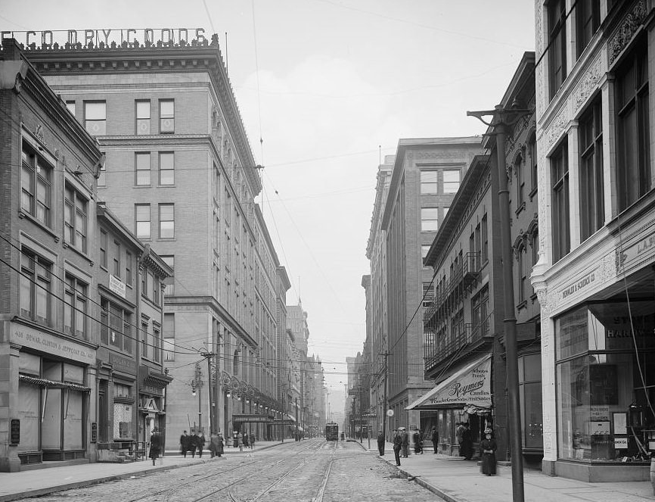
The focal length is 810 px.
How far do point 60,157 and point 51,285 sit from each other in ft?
18.3

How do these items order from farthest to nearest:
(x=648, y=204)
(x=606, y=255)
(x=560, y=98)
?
(x=560, y=98)
(x=606, y=255)
(x=648, y=204)

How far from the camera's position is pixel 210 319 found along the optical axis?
6767cm

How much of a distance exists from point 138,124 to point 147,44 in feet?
21.5

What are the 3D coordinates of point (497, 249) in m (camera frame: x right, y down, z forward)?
(5.52, -0.05, 26.42)

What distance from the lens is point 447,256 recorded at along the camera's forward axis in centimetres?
5167

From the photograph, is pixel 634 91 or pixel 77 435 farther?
pixel 77 435

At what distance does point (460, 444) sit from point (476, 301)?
6982 mm

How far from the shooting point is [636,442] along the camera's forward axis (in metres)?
20.5

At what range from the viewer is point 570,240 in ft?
75.1

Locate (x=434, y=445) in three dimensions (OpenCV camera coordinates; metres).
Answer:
(6.78, 12.32, 51.58)

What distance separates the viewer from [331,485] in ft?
81.1

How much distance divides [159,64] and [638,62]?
5313 cm

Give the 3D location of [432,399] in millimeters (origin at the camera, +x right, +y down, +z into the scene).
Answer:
(4434, 6274, 34443)

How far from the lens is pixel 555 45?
82.3 feet

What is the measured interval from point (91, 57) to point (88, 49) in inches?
27.9

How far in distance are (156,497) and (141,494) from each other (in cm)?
119

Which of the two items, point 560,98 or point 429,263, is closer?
point 560,98

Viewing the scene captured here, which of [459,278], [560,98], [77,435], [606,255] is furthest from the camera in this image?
[459,278]

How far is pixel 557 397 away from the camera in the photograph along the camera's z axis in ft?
78.2

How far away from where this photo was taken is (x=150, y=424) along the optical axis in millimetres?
51719

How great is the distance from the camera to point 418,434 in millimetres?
52955

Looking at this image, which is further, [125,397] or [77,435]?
[125,397]
